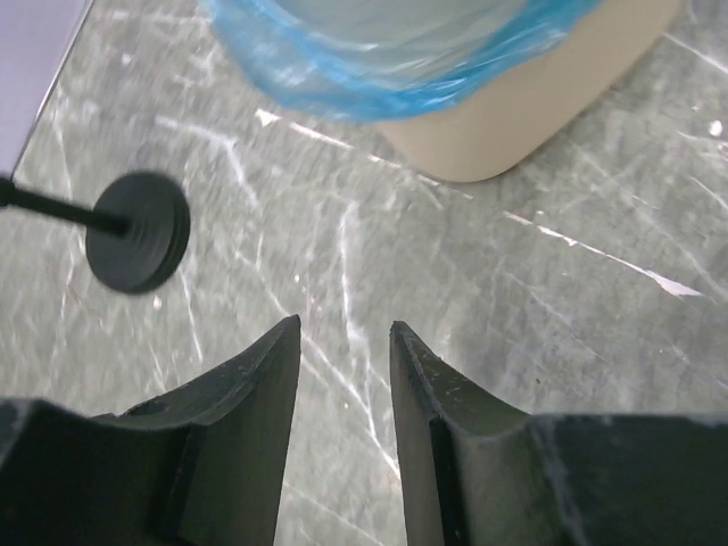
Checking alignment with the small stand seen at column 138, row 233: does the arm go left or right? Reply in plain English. I'm going with left.
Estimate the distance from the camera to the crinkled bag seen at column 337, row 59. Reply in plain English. I'd say 5.9 in.
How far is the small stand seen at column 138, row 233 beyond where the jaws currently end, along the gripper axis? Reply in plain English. Looks like 6.9 in.
